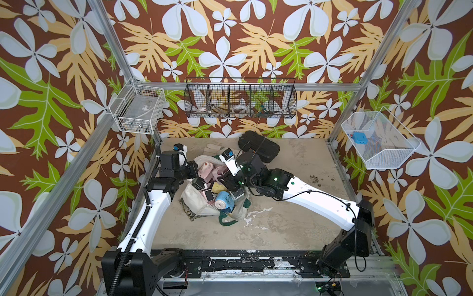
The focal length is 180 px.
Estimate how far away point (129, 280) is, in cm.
41.3
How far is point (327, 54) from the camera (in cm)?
84.7
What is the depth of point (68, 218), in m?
0.589
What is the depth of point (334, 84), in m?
0.967
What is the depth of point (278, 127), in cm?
119.8
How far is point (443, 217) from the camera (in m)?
0.578
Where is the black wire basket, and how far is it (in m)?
(208, 97), 0.985 m
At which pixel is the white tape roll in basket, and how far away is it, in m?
(244, 108), 0.996 m
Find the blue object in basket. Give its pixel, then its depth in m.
(360, 138), 0.876 m
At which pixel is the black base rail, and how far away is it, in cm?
(192, 264), 76.3 cm
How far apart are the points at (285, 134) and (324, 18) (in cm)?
65.5
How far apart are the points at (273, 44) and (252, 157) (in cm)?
59.2
